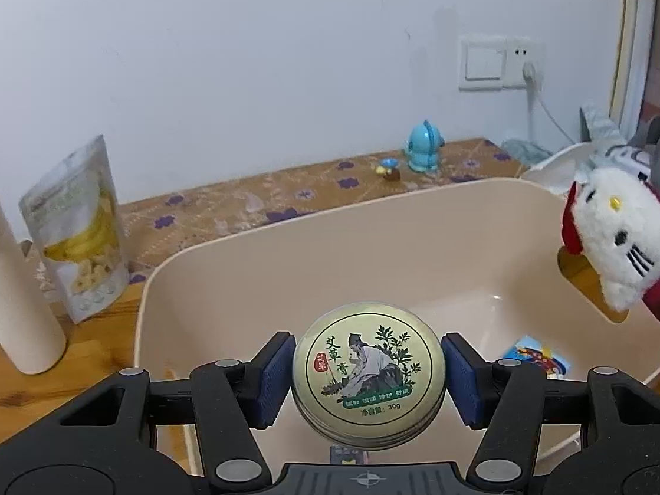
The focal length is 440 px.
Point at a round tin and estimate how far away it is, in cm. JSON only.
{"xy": [369, 368], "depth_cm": 13.0}
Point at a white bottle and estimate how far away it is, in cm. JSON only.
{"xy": [12, 323], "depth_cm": 28.0}
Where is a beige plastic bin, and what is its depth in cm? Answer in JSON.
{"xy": [467, 256], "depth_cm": 36.7}
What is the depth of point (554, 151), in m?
0.82
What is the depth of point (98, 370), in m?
0.33
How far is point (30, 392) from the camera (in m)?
0.30
